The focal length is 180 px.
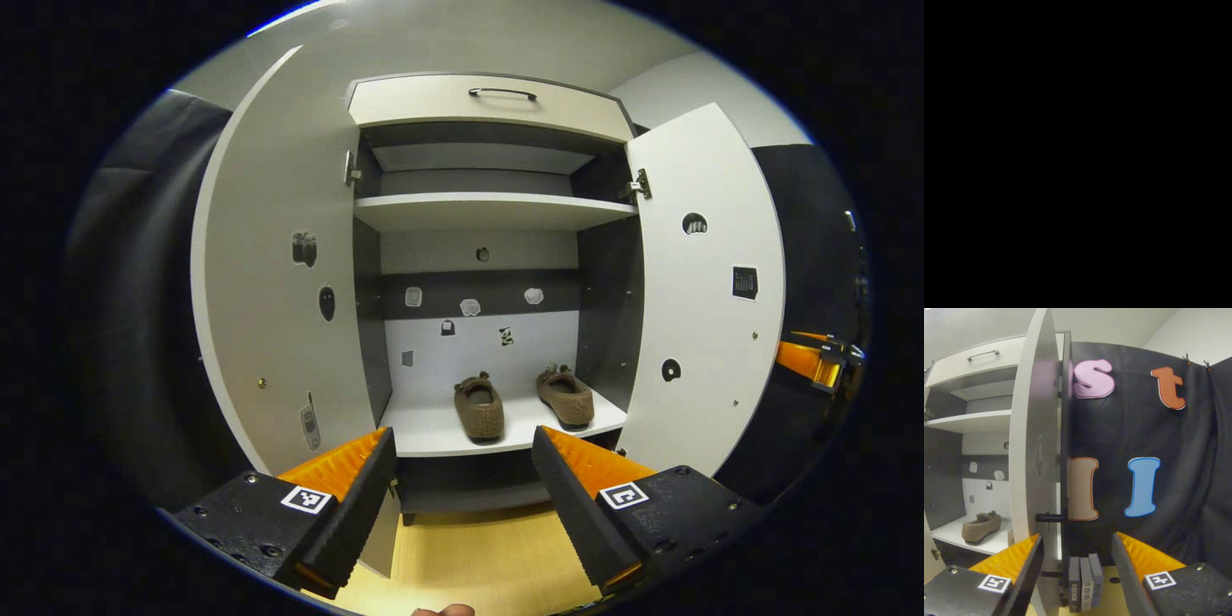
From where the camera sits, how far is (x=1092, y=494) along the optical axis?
68.9cm

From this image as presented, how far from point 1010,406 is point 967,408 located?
0.233m

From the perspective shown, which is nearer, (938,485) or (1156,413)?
(938,485)

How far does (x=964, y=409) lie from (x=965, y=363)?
338 millimetres

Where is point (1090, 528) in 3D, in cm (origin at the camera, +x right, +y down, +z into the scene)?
(5.5, 33.4, 69.6)

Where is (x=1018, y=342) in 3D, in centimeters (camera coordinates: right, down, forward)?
(-18.1, -41.9, 38.1)

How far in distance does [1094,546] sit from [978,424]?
74.6 cm

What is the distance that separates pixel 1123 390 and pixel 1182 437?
378mm

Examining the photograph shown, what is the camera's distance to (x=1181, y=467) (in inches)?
27.62

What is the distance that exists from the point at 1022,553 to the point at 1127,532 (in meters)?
0.720

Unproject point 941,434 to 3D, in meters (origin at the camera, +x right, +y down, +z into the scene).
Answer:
(-0.543, -0.129, 0.511)

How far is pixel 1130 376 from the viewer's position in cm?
70.0

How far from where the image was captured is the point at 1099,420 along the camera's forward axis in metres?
0.688

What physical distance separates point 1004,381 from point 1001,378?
31mm

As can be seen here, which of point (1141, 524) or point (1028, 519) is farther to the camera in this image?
point (1141, 524)

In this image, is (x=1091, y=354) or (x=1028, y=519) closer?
(x=1028, y=519)

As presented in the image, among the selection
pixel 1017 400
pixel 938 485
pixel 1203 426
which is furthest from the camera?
pixel 1203 426

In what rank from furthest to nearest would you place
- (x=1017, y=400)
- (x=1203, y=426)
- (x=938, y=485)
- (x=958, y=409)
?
(x=1203, y=426) > (x=958, y=409) > (x=938, y=485) > (x=1017, y=400)

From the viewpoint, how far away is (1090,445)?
0.688 meters

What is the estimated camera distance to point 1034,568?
97 mm

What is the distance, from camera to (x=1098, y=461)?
27.16 inches

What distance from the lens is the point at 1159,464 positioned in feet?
2.293

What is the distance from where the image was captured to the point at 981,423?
492mm
